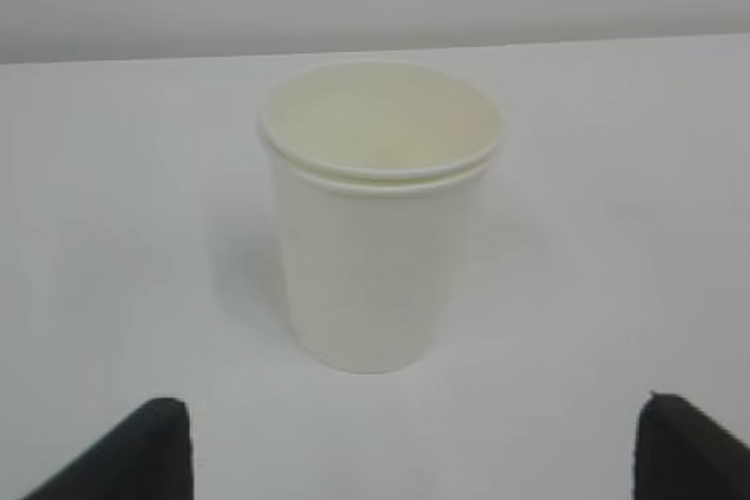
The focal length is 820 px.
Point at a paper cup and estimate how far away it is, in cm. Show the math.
Pixel: (378, 146)
Edges: (305, 346), (401, 63)
Apparent span = √((401 − 305)² + (346 − 63)²) = 299 px
Real span ≈ 10.1 cm
Distance = focal length × real span / apparent span = 820 × 10.1 / 299 = 27.7 cm
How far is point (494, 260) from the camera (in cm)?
34.1
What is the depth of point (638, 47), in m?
0.53
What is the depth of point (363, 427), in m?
0.26
